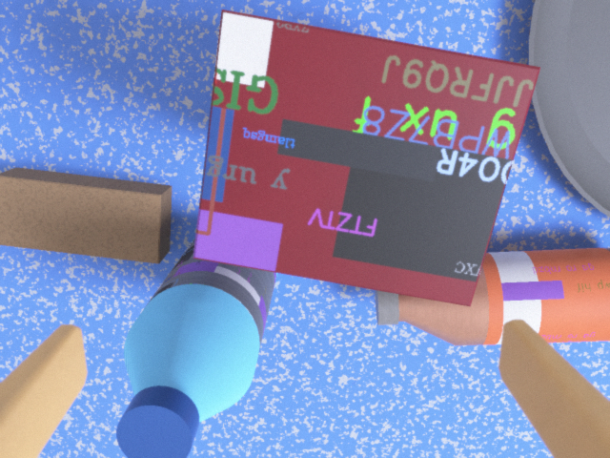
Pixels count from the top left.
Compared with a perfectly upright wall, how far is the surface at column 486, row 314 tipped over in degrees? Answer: approximately 83°
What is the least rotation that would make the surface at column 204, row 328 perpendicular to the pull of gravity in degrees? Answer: approximately 63°
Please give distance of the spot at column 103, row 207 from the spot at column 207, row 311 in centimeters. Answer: approximately 14.0 centimeters
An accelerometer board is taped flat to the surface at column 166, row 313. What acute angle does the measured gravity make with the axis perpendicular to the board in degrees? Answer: approximately 63°
